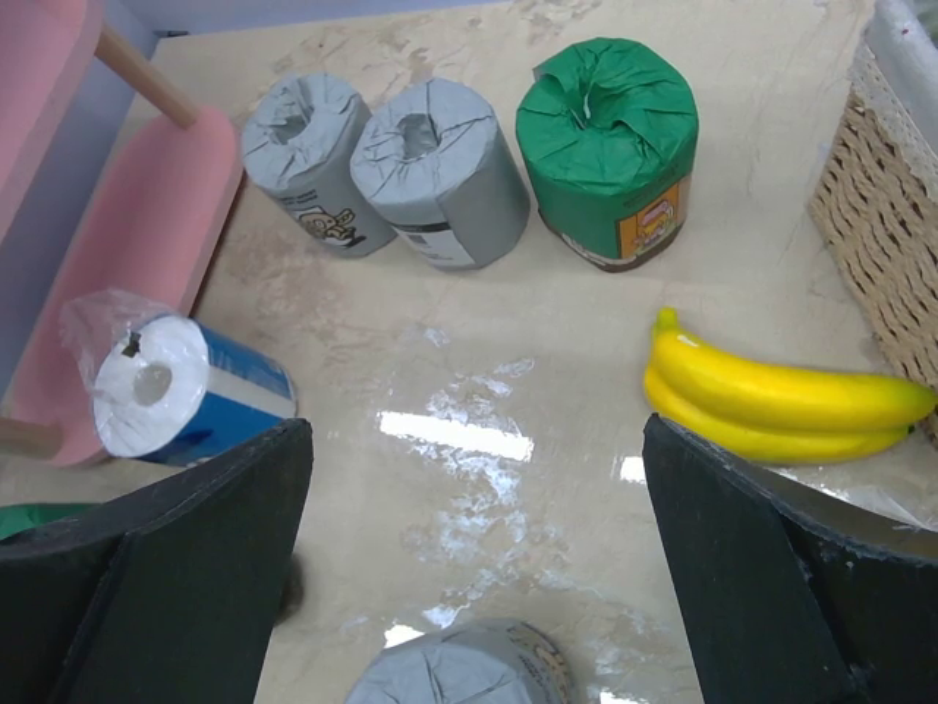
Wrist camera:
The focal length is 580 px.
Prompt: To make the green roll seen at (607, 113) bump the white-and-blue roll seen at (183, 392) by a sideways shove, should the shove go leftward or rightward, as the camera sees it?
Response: Leftward

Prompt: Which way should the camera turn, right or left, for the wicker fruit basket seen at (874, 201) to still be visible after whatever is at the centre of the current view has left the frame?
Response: Right

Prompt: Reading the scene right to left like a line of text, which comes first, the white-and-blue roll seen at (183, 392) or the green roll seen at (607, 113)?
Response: The green roll

